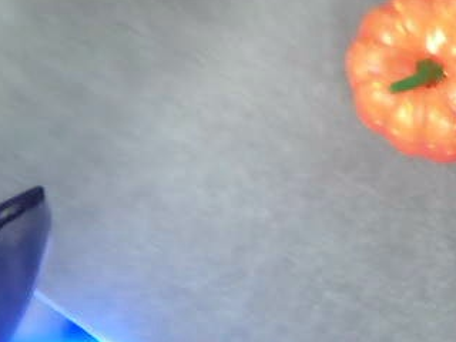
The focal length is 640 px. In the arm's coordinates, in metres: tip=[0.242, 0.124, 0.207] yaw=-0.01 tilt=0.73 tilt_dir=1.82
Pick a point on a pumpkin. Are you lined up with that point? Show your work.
Pumpkin: pixel (438, 71)
Going straight down, the gripper lands at: (362, 258)
Error right in the picture ≈ 0.041 m
Error up in the picture ≈ 0.076 m
Picture right, in the arm's axes = (cos(yaw), sin(yaw)) = (cos(-0.01), sin(-0.01)) = (1.000, -0.010)
Picture up, in the arm's axes = (-sin(yaw), cos(yaw)) = (0.010, 1.000)
Move = error right · picture right + error up · picture up = 0.041 · (1.000, -0.010) + 0.076 · (0.010, 1.000) = (0.042, 0.076) m
Target = tip + move = (0.242, 0.124) + (0.042, 0.076) = (0.284, 0.200) m
Length of the move = √(0.042² + 0.076²) = 0.087 m
Lined up (within 0.02 m)? 0.087 ≥ 0.02, so no
